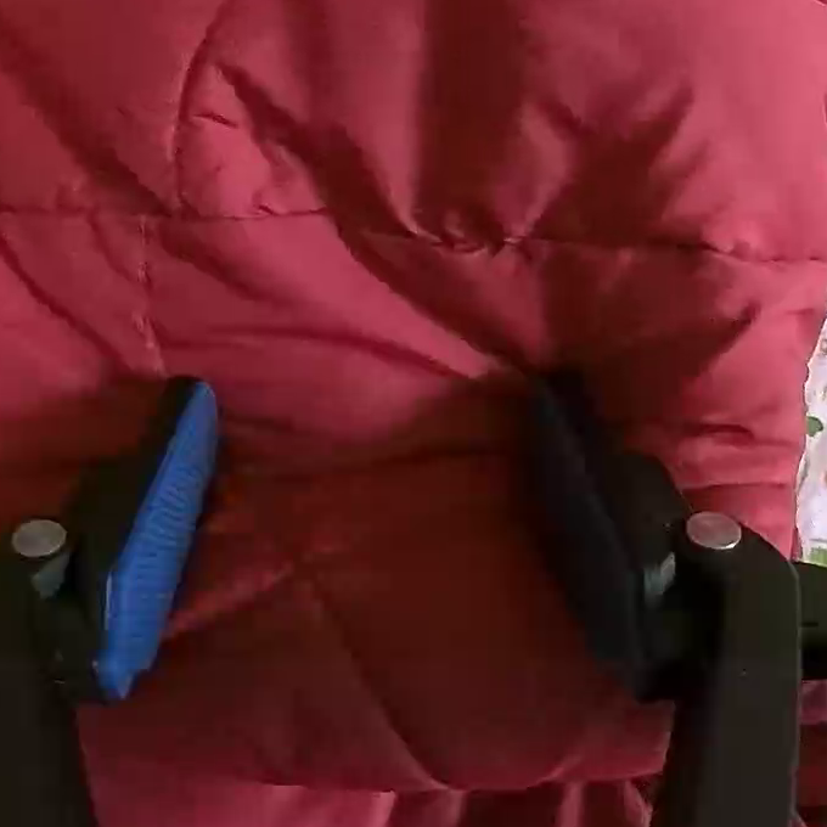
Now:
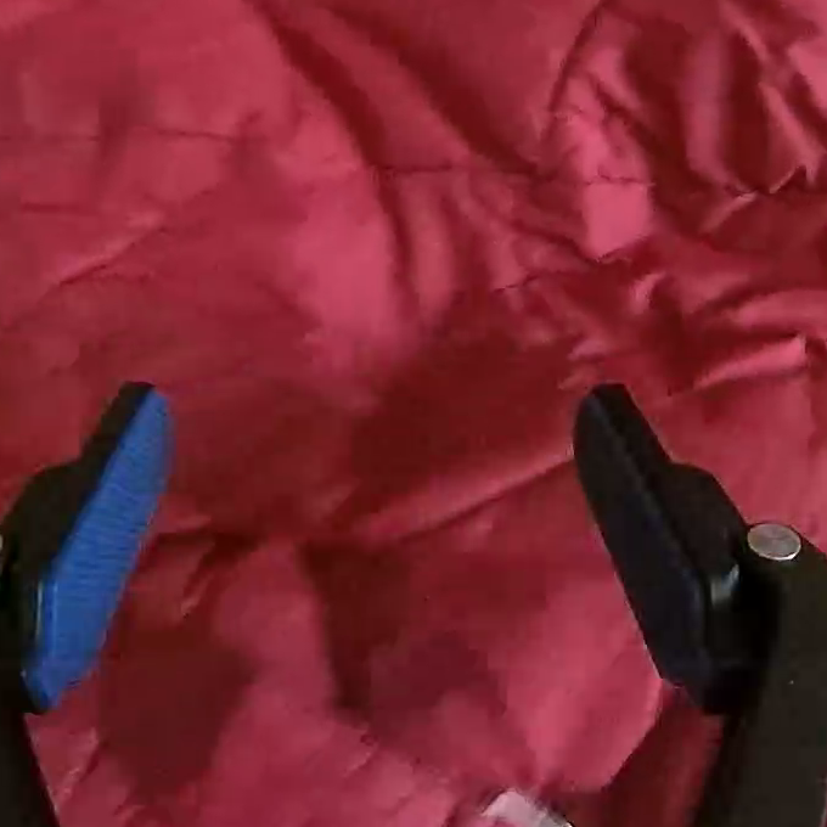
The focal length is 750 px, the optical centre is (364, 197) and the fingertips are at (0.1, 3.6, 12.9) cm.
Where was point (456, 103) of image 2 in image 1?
[73, 115]
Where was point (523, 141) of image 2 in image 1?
[146, 163]
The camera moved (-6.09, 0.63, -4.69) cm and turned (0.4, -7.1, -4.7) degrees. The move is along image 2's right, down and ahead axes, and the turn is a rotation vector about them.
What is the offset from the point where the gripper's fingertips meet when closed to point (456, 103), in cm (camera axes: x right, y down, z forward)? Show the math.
Same point in image 1: (73, 115)
Lens distortion: significant, but it mostly cancels in the depth
Corrected for the turn = (73, 115) rotated by (-0.4, 7.1, 4.7) degrees = (183, 104)
Parallax in x = 183 - 456 = -273 px
Pixels from centre = 183 - 364 = -181 px
Depth = (focal length * move right - pixels from centre * move ahead) / parallax = (750 * (-6.09) - (-181) * (-4.69)) / (-273) = (-4567.5 - 848.89) / (-273) = -5416.39 / (-273) = 19.8 cm
Right of the camera = (x - centre x) * depth / focal length = (456 - 364) * 19.8 / 750 = 2.4 cm
Down from the camera = (y - centre y) * depth / focal length = (103 - 197) * 19.8 / 750 = -2.5 cm
From the fingertips = (right, down, depth) - fingertips = (2.4, -2.5, 19.8) - (0.1, 3.6, 12.9) = (2.3, -6.1, 6.9) cm
If I closed now, would that point be between the fingertips? no
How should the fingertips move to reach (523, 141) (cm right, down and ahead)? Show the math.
Same point in image 1: (146, 163)
Lens distortion: small
Corrected for the turn = (146, 163) rotated by (-0.4, 7.1, 4.7) degrees = (247, 156)
Parallax in x = 247 - 523 = -276 px
Pixels from centre = 247 - 364 = -117 px
Depth = (focal length * move right - pixels from centre * move ahead) / parallax = (750 * (-6.09) - (-117) * (-4.69)) / (-276) = (-4567.5 - 548.73) / (-276) = -5116.23 / (-276) = 18.5 cm
Right of the camera = (x - centre x) * depth / focal length = (523 - 364) * 18.5 / 750 = 3.9 cm
Down from the camera = (y - centre y) * depth / focal length = (141 - 197) * 18.5 / 750 = -1.4 cm
From the fingertips = (right, down, depth) - fingertips = (3.9, -1.4, 18.5) - (0.1, 3.6, 12.9) = (3.8, -5.0, 5.6) cm
If I closed now, would that point be between the fingertips? no
